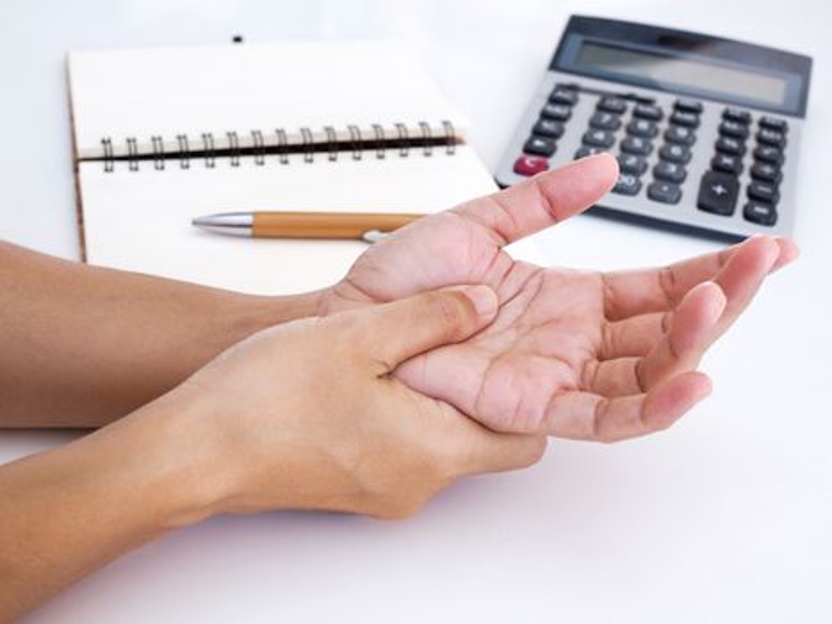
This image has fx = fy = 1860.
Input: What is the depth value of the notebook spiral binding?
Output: 32.4 inches
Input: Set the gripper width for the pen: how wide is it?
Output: 0.4 inches
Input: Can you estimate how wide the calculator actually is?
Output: 4.9 inches
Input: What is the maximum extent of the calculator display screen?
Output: 4.1 inches
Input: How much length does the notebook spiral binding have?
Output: 6.2 inches
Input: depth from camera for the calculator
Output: 33.6 inches
